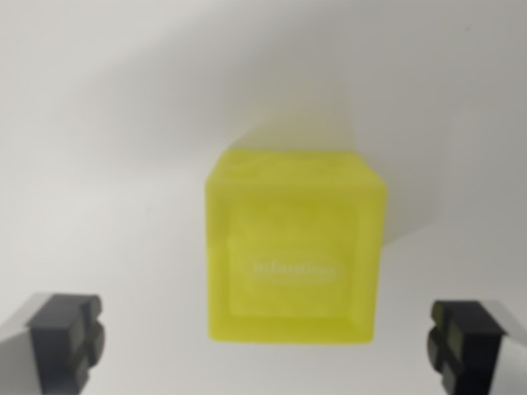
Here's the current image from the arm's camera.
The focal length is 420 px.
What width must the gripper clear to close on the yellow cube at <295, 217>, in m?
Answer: 0.052 m
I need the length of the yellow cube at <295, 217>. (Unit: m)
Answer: 0.073 m
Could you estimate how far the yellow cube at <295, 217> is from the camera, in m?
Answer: 0.122 m
